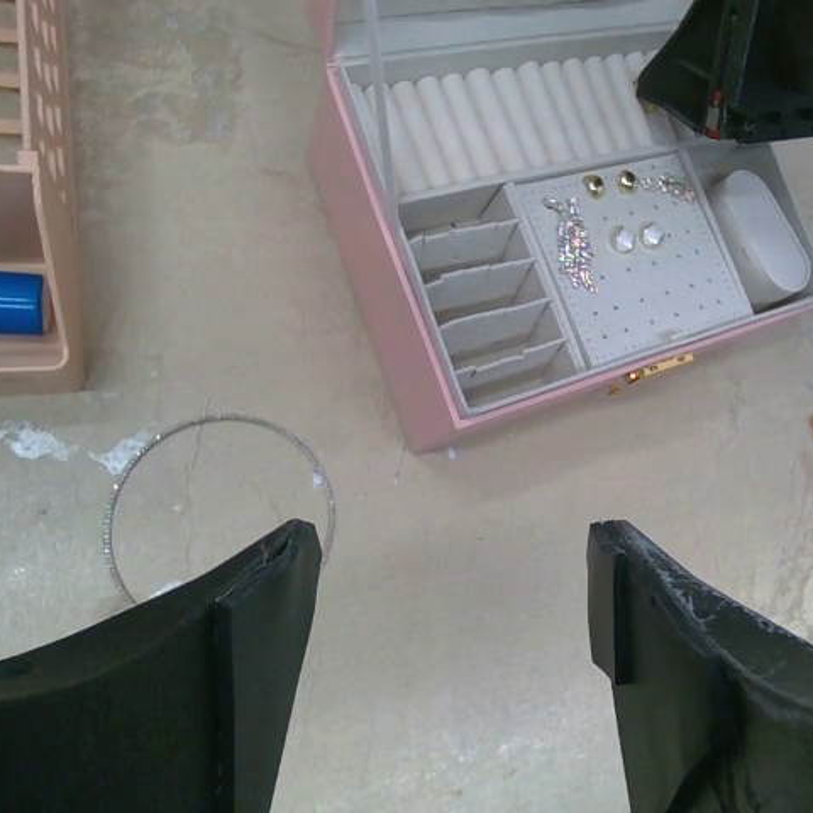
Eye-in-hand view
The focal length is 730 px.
If the jaws kept going straight ahead, would they pass within 4 cm of the pink jewelry box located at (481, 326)? Reply YES or NO.

NO

fingertips to the pink jewelry box, forward component along the gripper's pointing direction only in centimeters? Roughly is fine.

17

